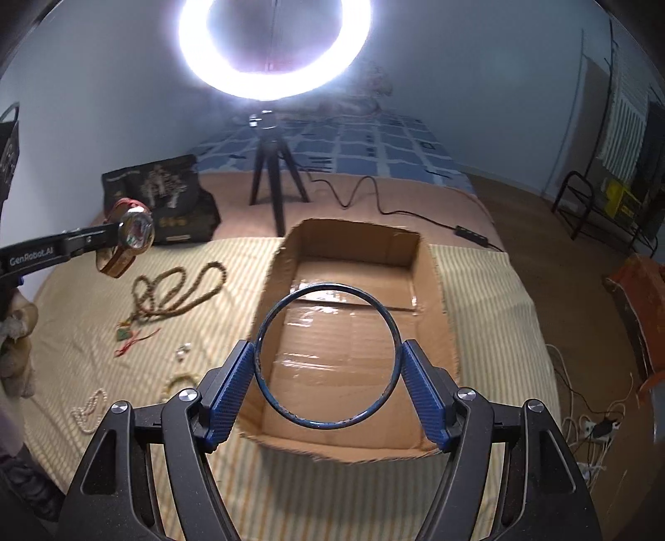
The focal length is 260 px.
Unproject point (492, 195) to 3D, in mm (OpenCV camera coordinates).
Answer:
(1033, -504, 1302)

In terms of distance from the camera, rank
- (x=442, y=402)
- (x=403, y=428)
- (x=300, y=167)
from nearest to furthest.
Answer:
(x=442, y=402) → (x=403, y=428) → (x=300, y=167)

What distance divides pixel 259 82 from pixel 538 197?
2113mm

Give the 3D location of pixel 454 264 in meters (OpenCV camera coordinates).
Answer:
(0.197, -0.018, 0.362)

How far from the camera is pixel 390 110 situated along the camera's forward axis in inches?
51.77

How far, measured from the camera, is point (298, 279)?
333 millimetres

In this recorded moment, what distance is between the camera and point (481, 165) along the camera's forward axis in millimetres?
1431

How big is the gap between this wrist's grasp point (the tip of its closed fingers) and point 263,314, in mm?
125

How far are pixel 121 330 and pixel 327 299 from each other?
0.30 metres

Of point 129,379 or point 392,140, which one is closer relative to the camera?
point 129,379

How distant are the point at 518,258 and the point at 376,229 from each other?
1001 mm

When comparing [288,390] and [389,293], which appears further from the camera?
[389,293]

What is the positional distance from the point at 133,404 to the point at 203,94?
1.15m

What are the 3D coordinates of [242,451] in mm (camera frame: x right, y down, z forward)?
(-80, 165, 191)

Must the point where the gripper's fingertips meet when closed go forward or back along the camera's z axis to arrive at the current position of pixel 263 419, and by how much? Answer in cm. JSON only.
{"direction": "forward", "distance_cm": 8.1}

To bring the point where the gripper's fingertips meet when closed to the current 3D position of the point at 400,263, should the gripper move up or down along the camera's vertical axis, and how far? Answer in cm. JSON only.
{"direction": "up", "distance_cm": 5.4}

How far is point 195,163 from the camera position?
321 mm

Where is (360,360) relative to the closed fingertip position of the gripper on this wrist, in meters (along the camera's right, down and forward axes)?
(0.034, 0.052, 0.130)

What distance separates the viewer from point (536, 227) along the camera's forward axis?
1108mm

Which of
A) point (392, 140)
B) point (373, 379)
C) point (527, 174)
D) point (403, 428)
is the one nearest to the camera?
point (403, 428)

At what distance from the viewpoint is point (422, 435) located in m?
0.20

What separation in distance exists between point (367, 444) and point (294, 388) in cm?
9.0

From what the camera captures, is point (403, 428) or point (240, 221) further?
point (240, 221)

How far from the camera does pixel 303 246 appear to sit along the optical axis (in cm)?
35.0

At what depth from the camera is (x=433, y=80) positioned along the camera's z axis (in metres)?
1.11

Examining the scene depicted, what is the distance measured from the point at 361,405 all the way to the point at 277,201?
0.32m

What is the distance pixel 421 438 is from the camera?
0.20m
